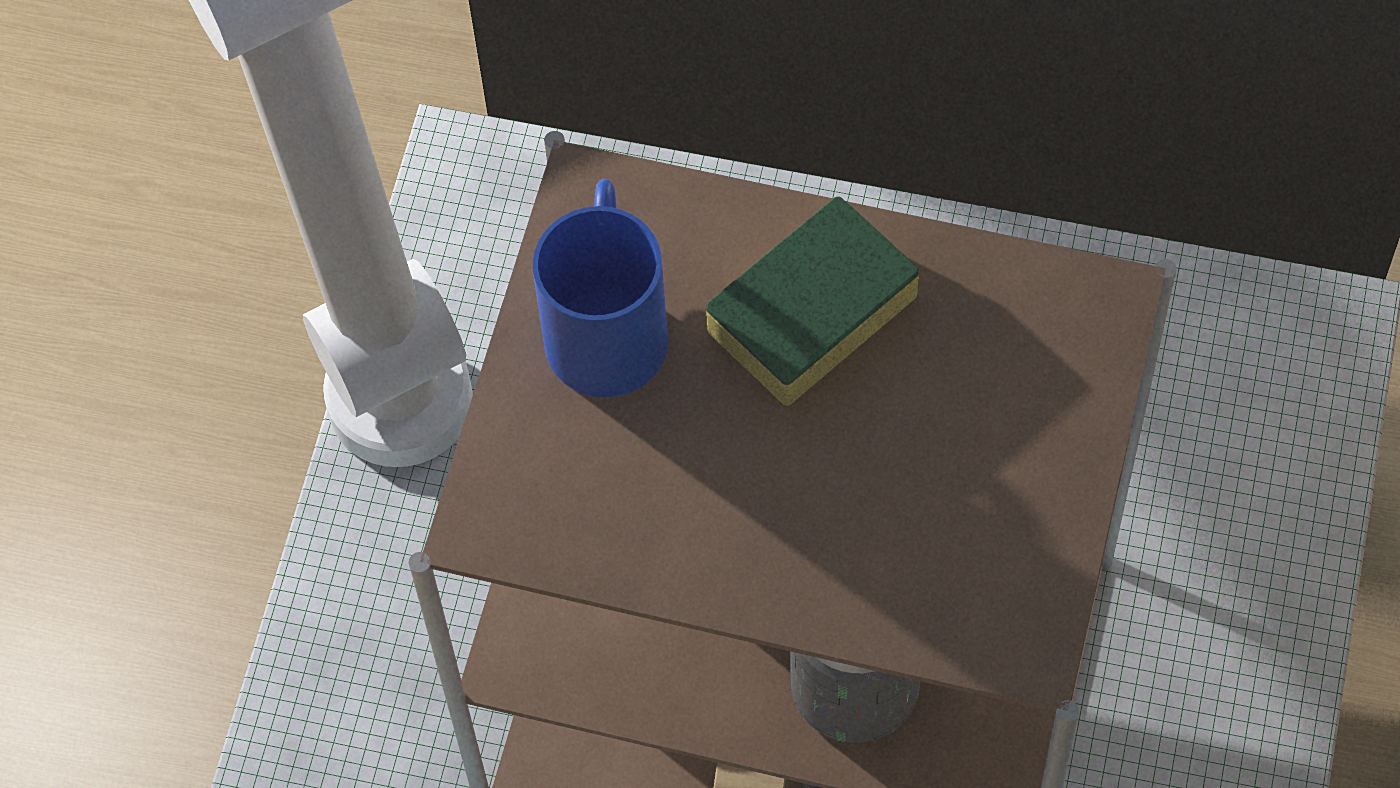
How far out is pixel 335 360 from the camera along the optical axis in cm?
225.6

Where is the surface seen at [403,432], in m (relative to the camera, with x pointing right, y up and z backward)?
(-0.213, -0.028, -2.349)

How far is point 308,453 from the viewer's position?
10.188 feet

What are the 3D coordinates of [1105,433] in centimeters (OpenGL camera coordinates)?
(23.4, -2.3, -188.5)

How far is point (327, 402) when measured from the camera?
2.36 metres

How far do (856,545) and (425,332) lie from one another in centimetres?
51.4

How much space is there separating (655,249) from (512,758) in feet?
1.83

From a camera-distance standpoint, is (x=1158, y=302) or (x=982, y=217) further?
(x=982, y=217)

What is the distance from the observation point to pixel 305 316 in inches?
89.86

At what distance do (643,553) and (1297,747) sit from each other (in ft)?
2.04

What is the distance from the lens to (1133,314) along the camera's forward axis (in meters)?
1.92

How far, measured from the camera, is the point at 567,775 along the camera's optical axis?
2.26 m

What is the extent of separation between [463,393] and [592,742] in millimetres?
277

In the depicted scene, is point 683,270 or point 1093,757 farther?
point 1093,757

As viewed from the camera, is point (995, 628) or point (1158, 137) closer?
point (995, 628)

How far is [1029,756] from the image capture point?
202.9 cm

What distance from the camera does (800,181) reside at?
247.2 centimetres

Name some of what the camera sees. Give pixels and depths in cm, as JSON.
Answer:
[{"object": "sponge", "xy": [812, 300], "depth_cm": 189.0}]
